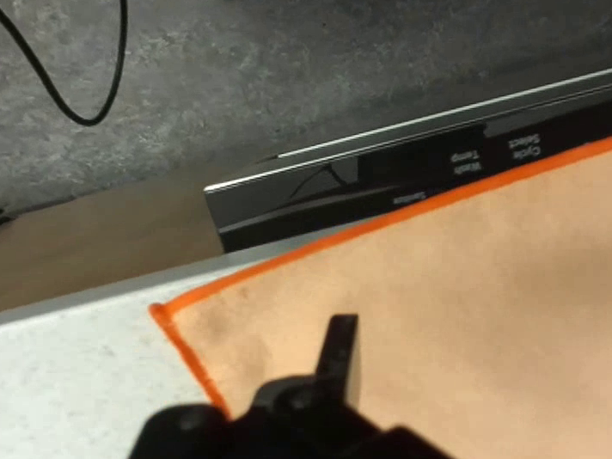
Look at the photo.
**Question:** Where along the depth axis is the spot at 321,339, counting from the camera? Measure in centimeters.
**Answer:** 27.7 centimeters

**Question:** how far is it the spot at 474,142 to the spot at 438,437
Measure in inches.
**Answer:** 5.7 inches

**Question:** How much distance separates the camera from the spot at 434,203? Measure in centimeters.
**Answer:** 25.4 centimeters

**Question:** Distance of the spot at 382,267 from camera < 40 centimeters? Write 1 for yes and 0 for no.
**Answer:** 1

